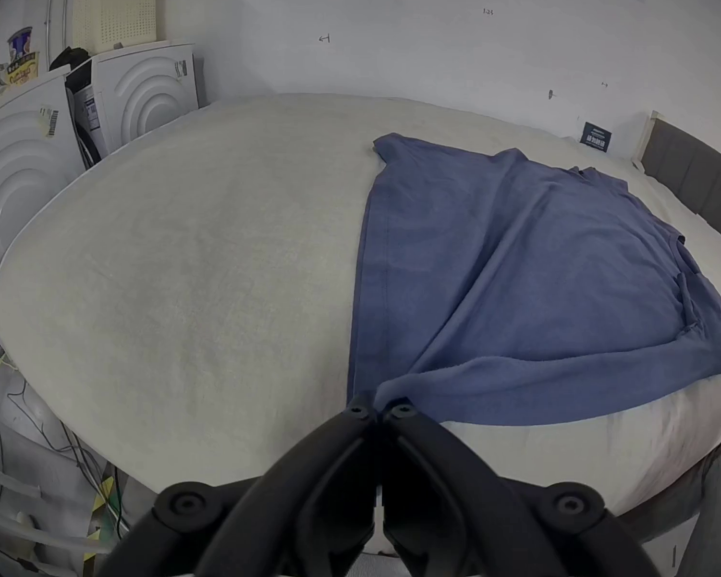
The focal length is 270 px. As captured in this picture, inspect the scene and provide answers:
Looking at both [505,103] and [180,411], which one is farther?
[505,103]

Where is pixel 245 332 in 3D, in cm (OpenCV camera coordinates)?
(-7.9, 3.0, 17.6)

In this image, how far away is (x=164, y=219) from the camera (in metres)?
0.261

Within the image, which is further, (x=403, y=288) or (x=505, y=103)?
(x=505, y=103)

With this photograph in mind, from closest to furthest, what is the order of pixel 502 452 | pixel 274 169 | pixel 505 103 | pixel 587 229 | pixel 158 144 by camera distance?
pixel 502 452, pixel 587 229, pixel 274 169, pixel 158 144, pixel 505 103

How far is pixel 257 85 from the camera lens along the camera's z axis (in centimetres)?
97.1

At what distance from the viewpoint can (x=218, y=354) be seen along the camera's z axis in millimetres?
164

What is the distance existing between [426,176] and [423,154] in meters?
0.075

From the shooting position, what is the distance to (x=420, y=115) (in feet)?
2.115

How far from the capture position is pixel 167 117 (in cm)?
77.8

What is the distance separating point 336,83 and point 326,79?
50mm

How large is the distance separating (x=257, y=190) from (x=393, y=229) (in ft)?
0.574

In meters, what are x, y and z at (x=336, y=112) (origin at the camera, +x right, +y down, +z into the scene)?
(-0.066, -0.435, 0.586)

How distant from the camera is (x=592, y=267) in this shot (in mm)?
221

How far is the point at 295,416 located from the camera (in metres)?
0.142

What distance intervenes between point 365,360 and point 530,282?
15.7cm

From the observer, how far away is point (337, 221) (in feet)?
0.859

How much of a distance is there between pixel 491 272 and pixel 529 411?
0.112m

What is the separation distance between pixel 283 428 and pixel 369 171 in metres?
0.314

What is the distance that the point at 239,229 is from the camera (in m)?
0.249

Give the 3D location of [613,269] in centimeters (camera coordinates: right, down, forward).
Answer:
(28.3, -1.7, 21.9)

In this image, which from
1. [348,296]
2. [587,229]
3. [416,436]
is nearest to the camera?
[416,436]

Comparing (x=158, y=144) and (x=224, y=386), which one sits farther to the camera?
(x=158, y=144)
